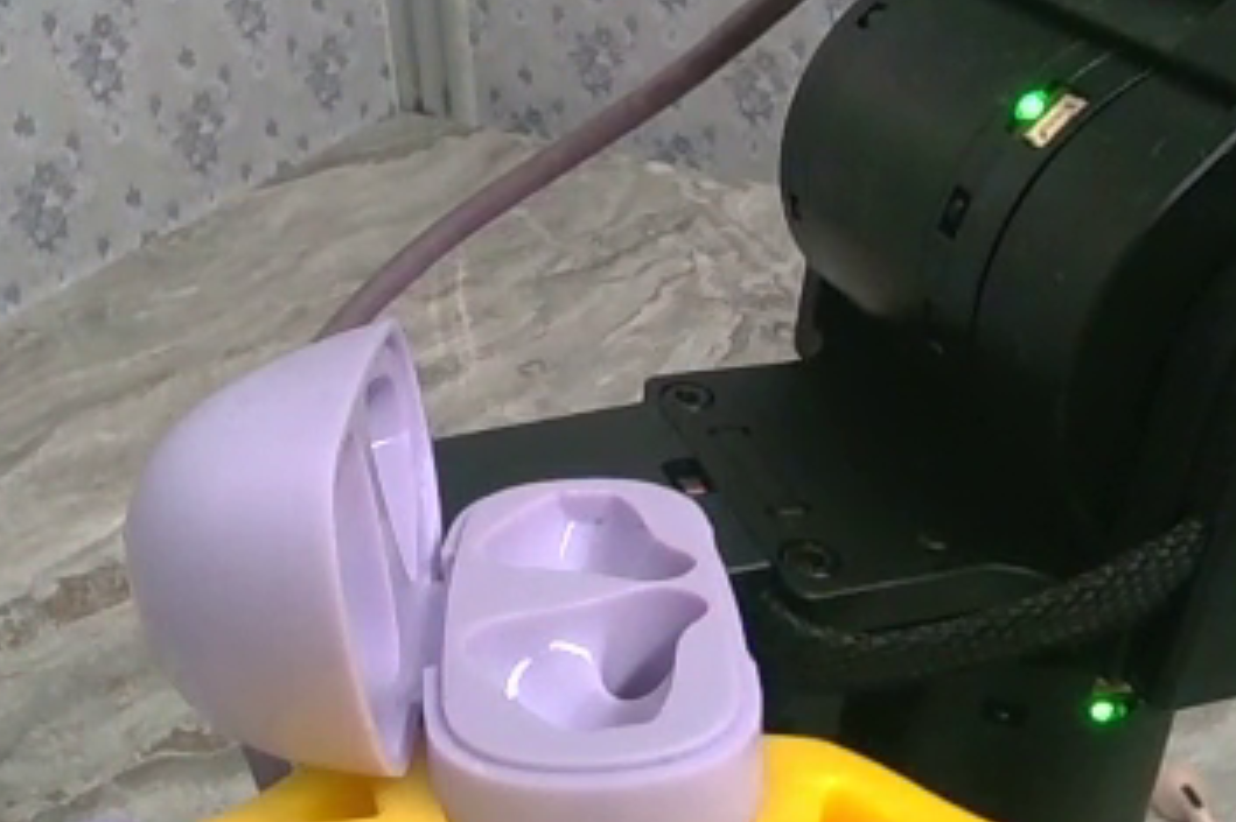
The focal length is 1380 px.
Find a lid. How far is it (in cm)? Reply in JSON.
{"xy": [285, 522], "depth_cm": 7.1}
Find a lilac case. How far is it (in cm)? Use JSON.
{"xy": [565, 645], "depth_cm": 8.0}
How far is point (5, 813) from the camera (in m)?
0.419
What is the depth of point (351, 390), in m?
0.078
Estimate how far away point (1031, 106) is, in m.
0.138
